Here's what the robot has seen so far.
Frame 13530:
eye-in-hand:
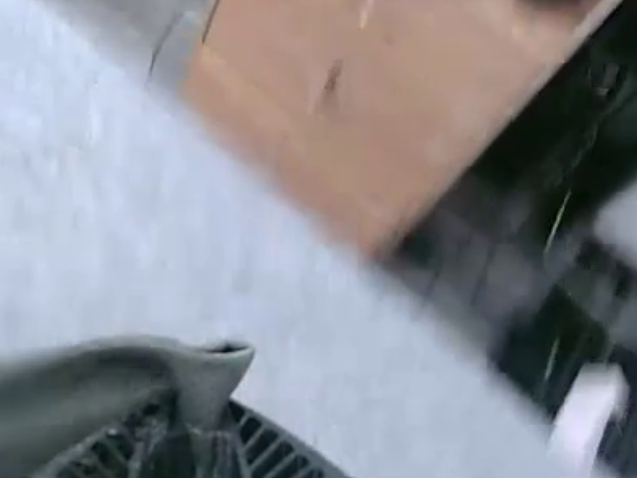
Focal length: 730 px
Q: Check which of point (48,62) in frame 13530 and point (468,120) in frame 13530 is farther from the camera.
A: point (468,120) in frame 13530
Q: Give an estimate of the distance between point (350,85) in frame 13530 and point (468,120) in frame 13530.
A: about 0.18 metres
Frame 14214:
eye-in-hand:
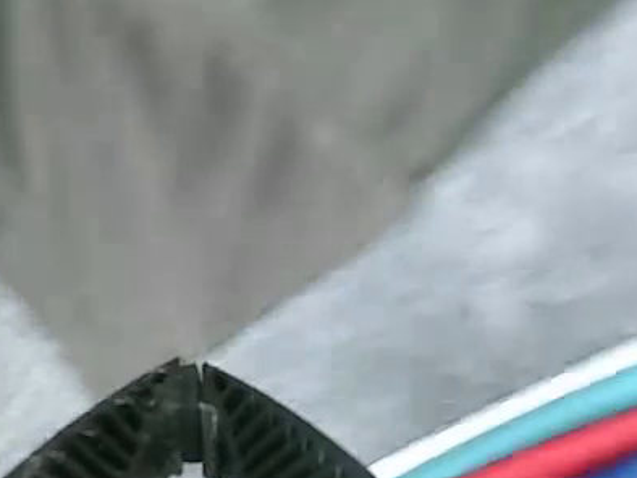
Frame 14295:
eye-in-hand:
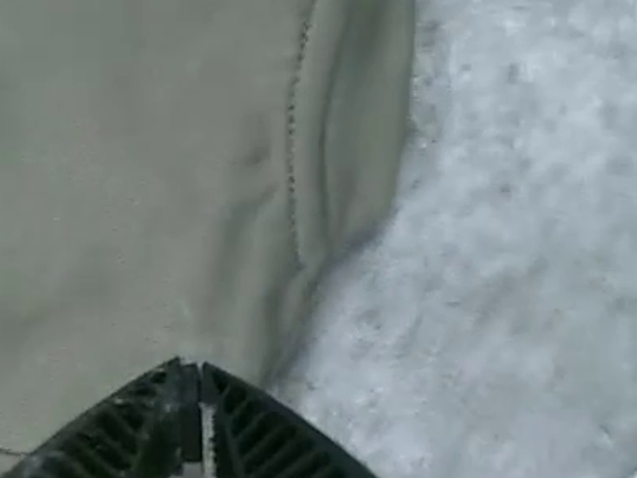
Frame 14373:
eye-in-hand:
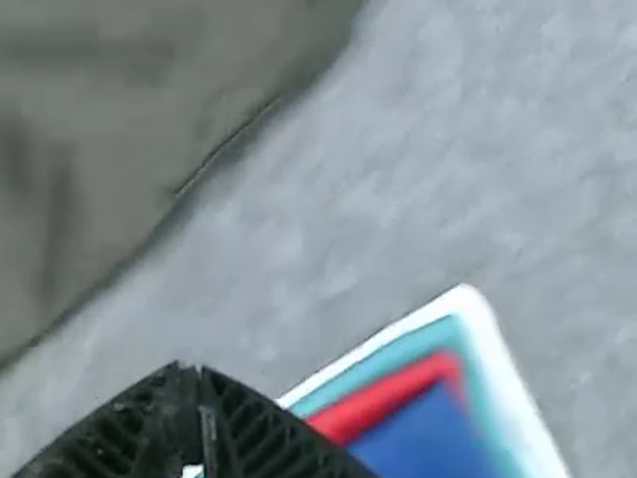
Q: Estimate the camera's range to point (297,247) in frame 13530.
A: about 0.48 metres
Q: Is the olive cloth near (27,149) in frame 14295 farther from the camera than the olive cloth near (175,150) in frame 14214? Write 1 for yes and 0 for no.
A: 0
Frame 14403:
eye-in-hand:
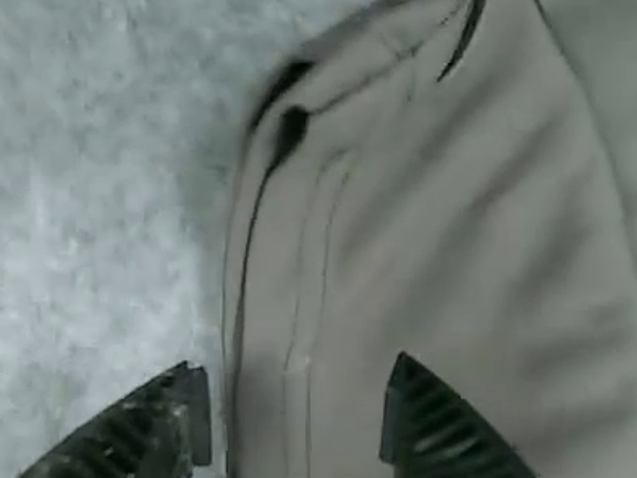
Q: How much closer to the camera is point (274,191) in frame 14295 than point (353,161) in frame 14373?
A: 0.12 metres
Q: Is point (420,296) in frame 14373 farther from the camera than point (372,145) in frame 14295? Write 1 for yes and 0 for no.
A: 1
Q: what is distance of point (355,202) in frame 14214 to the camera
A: about 0.22 metres
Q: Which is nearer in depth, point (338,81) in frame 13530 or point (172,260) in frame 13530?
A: point (172,260) in frame 13530
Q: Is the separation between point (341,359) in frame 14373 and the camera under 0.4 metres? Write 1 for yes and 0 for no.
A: 1
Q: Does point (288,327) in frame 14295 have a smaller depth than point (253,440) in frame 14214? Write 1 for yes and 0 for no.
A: 0
